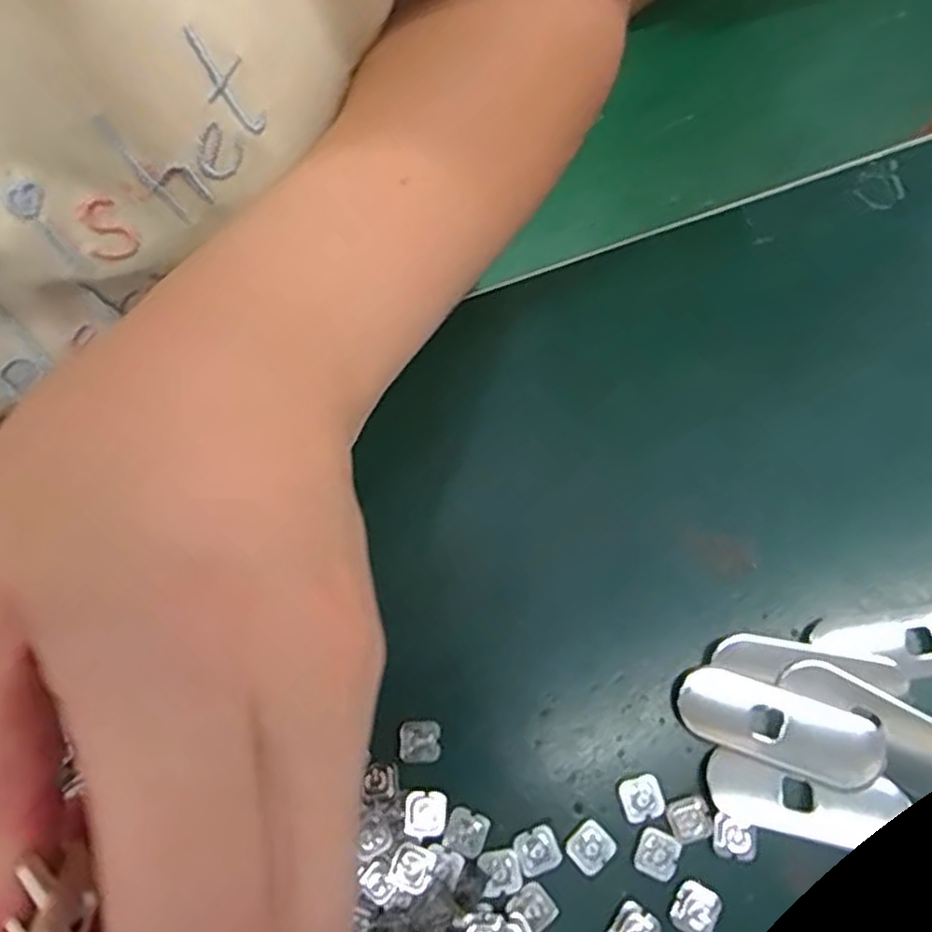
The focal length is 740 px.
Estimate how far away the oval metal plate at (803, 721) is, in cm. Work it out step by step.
Opposite edges: (676, 694), (885, 766)
Real span ~ 5.7 cm
Apparent span = sqrt((885 - 676)**2 + (766 - 694)**2) = 221 px
Distance from the camera = focal length * real span / apparent span = 740 * 5.7 / 221 = 19.1 cm
